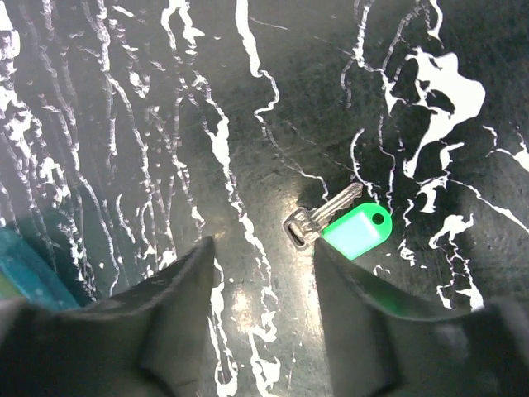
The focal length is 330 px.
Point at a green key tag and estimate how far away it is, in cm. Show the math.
Position in the image: (364, 227)
Edge pixels: (347, 212), (371, 248)
Span in pixels = sqrt((371 - 347)**2 + (248 - 212)**2) = 43 px
True span ~ 2.2 cm
Distance from the camera = focal length * true span / span in pixels = 330 * 2.2 / 43 = 16.9 cm
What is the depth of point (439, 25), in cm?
14.2
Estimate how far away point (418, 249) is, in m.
0.16
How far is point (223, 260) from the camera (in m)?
0.22
